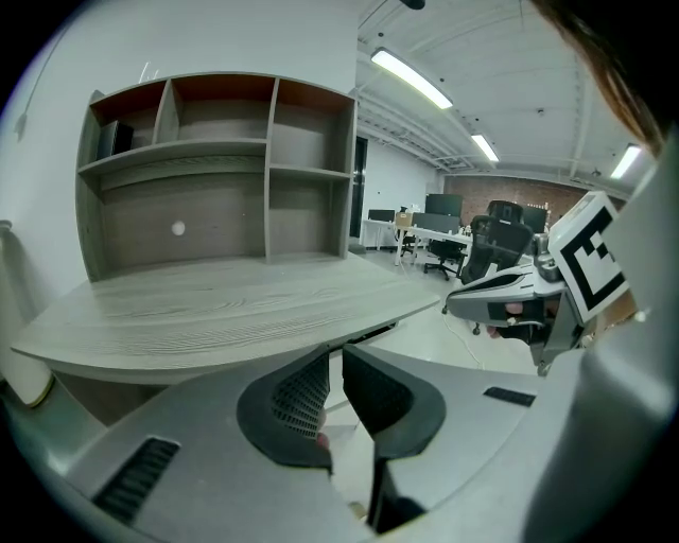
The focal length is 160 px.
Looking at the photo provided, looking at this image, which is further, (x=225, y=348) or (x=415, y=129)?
(x=415, y=129)

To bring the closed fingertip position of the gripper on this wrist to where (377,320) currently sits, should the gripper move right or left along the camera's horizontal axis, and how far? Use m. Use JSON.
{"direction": "right", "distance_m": 0.052}

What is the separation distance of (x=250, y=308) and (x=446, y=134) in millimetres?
4292

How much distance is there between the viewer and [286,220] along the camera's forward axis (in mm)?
534

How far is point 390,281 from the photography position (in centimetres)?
38.3

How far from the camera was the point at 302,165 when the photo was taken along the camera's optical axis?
1.600 ft

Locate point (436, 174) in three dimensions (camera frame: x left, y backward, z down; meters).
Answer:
(-3.097, -4.124, -2.952)

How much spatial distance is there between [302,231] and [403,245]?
11.568 ft

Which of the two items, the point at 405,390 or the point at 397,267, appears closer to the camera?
the point at 405,390

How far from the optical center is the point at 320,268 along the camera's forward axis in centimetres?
43.4

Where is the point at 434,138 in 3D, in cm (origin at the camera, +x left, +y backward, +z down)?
(-209.7, -258.1, -282.5)

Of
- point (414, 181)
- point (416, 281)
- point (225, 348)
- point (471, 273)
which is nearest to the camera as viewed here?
point (225, 348)

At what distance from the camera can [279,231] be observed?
53.4 centimetres

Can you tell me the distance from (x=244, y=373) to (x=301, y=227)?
1.791ft

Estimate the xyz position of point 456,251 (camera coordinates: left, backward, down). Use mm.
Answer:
(-1904, -2211, -266)

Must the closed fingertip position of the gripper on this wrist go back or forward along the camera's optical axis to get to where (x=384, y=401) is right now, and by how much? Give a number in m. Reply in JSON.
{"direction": "back", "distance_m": 0.042}

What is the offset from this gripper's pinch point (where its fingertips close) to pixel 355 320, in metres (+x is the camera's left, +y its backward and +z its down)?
(-0.019, -0.121, 0.025)

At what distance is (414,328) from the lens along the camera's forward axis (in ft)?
4.065

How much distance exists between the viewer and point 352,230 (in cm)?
370.9

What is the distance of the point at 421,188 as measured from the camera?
405.2 cm

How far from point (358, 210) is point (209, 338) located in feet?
12.228

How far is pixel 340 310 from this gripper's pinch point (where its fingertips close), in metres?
0.146

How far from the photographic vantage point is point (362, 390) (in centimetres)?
8.4

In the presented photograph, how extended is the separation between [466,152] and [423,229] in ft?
9.819

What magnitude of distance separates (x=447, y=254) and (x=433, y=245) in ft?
0.892

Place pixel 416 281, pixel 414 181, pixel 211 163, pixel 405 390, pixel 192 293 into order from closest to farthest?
pixel 405 390
pixel 192 293
pixel 211 163
pixel 416 281
pixel 414 181

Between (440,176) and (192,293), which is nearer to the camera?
(192,293)
